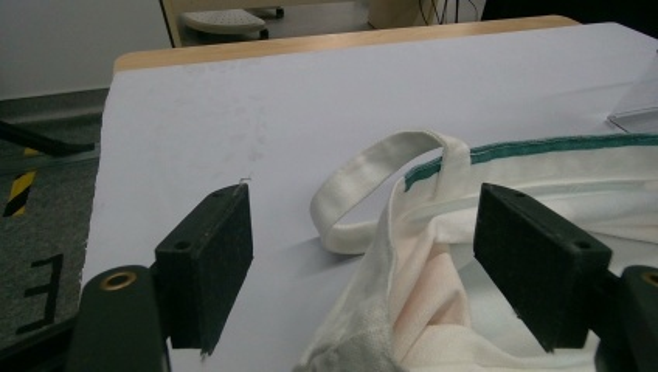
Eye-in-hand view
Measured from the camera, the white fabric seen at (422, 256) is 6.5 inches away.
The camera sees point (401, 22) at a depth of 68.2 inches.
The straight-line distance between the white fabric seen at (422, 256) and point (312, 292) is 2.9 inches.
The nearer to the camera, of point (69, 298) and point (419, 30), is point (419, 30).
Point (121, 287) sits 2.4 inches from the camera.
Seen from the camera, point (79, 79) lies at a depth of 46.6 inches.
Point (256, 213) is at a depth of 9.6 inches.
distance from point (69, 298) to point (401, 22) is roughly 69.4 inches
